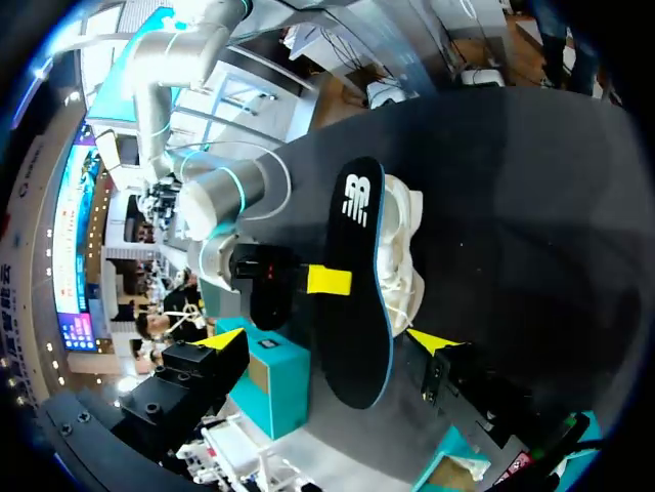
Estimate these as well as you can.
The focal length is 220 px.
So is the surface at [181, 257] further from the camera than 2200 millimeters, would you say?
Yes.
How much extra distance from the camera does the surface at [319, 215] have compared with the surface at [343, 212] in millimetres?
The gap is 343 millimeters.
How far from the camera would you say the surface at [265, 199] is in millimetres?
It's about 747 millimeters away.
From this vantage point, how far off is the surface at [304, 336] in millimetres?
Maybe 572 millimeters.
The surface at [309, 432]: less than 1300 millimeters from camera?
Yes.
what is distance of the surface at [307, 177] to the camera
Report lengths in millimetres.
The camera is 602 millimeters from the surface at [307, 177].
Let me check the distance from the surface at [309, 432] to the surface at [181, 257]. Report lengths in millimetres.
That's roughly 3428 millimeters.
